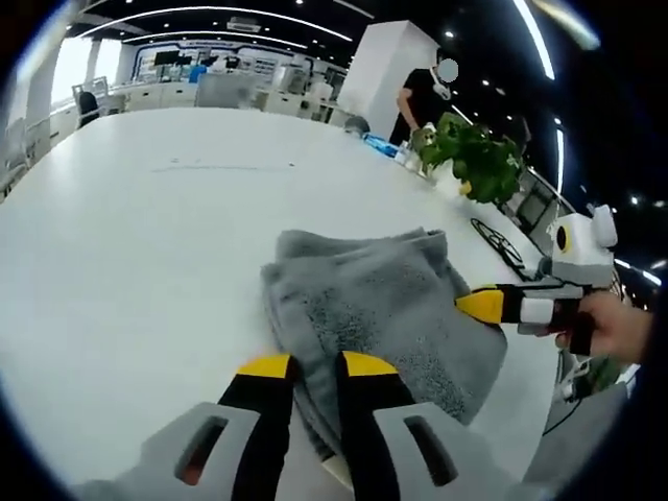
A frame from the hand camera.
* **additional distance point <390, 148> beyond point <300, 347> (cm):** 64.3
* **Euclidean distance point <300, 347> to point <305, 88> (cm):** 355.3
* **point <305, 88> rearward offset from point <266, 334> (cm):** 246.1
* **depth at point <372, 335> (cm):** 12.4
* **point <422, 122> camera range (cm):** 118.7
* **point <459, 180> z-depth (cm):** 55.3
